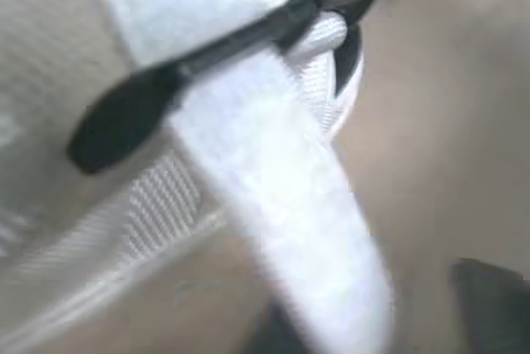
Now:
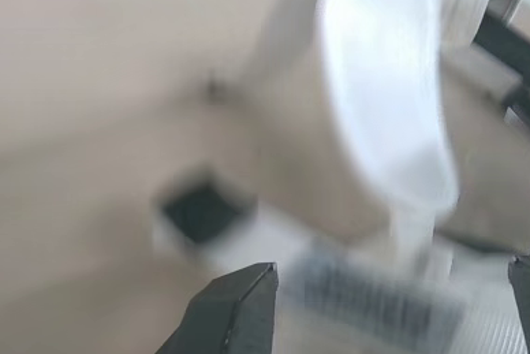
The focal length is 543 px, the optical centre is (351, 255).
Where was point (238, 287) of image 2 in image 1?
on the gripper
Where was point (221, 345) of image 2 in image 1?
on the gripper
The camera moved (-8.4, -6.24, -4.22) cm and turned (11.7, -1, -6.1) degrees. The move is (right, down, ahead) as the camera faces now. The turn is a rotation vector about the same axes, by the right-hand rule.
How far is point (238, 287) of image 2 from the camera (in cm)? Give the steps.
Match in image 1: it moves with the camera, so can't triangulate
Estimated depth ≈ 8.2 cm
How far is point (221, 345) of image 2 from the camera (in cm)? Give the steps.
Match in image 1: it moves with the camera, so can't triangulate
Estimated depth ≈ 6.7 cm
